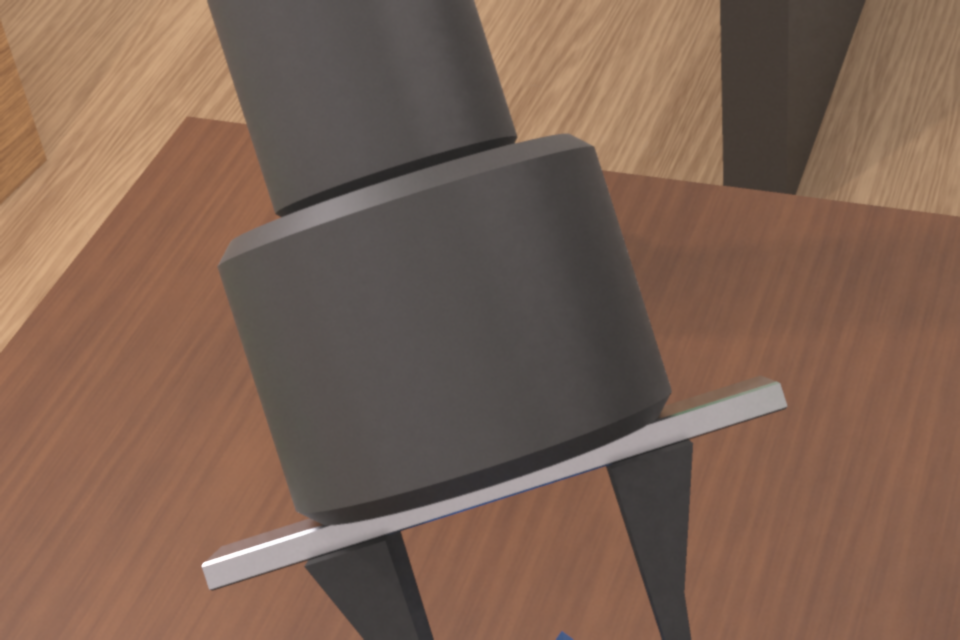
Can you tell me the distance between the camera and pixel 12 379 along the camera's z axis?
2.774ft

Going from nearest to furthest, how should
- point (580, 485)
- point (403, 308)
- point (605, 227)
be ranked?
point (403, 308)
point (605, 227)
point (580, 485)

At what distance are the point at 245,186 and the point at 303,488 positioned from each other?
60.2cm

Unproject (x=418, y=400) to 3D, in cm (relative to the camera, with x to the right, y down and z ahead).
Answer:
(-1.2, 1.5, 33.5)

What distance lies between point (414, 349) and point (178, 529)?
0.450 metres

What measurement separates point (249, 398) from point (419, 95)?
484 millimetres

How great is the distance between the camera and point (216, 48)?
2.430 m

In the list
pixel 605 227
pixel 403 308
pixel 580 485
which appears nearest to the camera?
pixel 403 308

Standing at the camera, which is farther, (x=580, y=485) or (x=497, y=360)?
(x=580, y=485)

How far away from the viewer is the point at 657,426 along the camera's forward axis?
1.193ft

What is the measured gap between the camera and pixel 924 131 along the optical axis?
2.122 meters

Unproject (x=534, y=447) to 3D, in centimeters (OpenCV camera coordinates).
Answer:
(1.0, 2.4, 33.6)

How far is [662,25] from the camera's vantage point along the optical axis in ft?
7.728

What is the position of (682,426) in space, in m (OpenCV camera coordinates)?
(0.041, 0.022, 0.364)

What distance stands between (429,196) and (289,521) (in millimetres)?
443

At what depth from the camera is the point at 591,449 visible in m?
0.344

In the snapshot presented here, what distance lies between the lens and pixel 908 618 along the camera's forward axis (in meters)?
0.685

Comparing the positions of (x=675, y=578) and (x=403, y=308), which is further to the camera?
(x=675, y=578)

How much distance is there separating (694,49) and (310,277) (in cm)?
201.9

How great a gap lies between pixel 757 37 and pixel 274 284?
158.6cm

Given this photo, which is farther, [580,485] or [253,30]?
[580,485]

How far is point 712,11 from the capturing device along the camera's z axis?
7.770 ft

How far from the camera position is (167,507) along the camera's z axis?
0.771 meters
